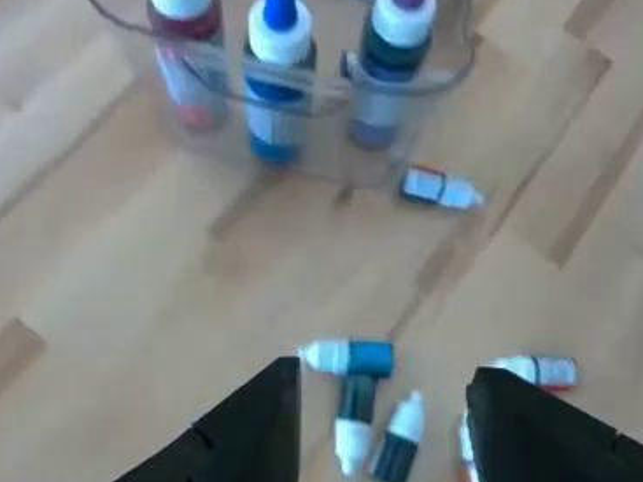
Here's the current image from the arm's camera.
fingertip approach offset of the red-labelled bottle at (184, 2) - 7 inches.
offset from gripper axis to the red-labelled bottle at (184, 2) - 3 inches to the left, 3 inches up.
